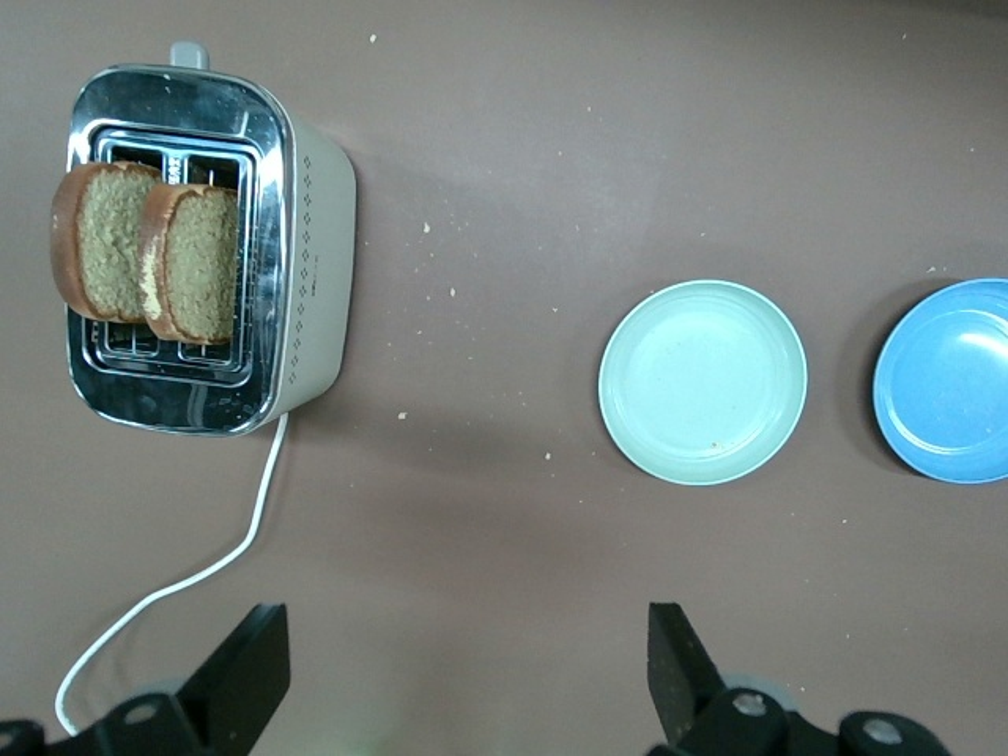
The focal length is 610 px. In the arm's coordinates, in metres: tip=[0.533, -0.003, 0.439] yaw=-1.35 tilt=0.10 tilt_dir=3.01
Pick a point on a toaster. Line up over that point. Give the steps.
Toaster: at (200, 125)
Where the gripper would land: (513, 367)
Offset right in the image: about -0.198 m
Offset up in the image: about 0.190 m
Image right, in the arm's axes = (cos(yaw), sin(yaw)) = (cos(-1.35), sin(-1.35)) = (0.219, -0.976)
Image up, in the arm's axes = (-sin(yaw), cos(yaw)) = (0.976, 0.219)
Move = offset right * image right + offset up * image up = -0.198 * (0.219, -0.976) + 0.190 * (0.976, 0.219) = (0.142, 0.235) m
Target = tip + move = (0.533, -0.003) + (0.142, 0.235) = (0.675, 0.232) m
Length of the move = sqrt(0.142^2 + 0.235^2) = 0.275 m
Lined up before moving (within 0.02 m)? 0.275 >= 0.02, so no
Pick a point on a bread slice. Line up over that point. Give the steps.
Bread slice: at (100, 197)
Where the gripper would land: (513, 367)
Offset right in the image: about -0.252 m
Offset up in the image: about 0.143 m
Image right, in the arm's axes = (cos(yaw), sin(yaw)) = (cos(-1.35), sin(-1.35)) = (0.219, -0.976)
Image up, in the arm's axes = (-sin(yaw), cos(yaw)) = (0.976, 0.219)
Move = offset right * image right + offset up * image up = -0.252 * (0.219, -0.976) + 0.143 * (0.976, 0.219) = (0.084, 0.277) m
Target = tip + move = (0.533, -0.003) + (0.084, 0.277) = (0.617, 0.274) m
Length of the move = sqrt(0.084^2 + 0.277^2) = 0.289 m
Lined up before moving (within 0.02 m)? 0.289 >= 0.02, so no
